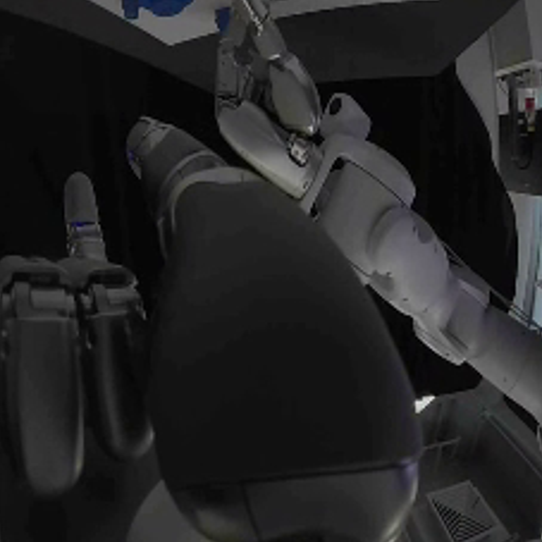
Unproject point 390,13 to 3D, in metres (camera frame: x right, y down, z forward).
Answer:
(0.189, -0.274, 0.395)

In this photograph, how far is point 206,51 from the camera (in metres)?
0.48

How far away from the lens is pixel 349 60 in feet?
1.98

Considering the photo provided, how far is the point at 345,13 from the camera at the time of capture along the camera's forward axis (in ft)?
1.29

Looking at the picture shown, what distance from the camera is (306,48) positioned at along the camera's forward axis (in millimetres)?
522

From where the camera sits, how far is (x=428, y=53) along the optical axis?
1.815ft

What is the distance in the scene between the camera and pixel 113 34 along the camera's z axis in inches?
13.85

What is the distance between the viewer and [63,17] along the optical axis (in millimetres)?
271

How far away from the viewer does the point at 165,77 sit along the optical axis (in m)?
0.56

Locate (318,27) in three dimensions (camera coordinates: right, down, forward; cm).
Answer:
(9.0, -28.5, 43.8)

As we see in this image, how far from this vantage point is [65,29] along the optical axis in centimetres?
30.2

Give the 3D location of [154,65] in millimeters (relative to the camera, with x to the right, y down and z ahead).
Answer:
(-196, -299, 501)
